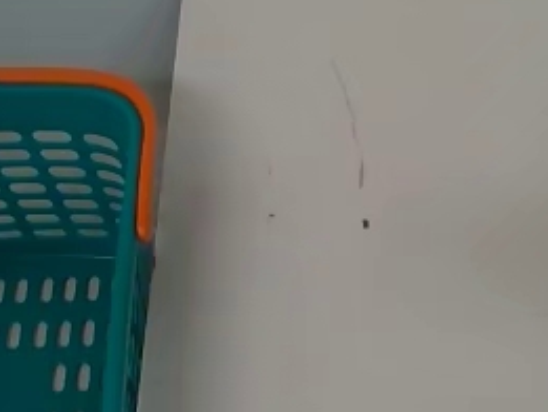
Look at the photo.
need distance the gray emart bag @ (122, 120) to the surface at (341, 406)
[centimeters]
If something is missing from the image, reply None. None
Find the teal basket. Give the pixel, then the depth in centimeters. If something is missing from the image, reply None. (135, 320), 44.2 centimeters
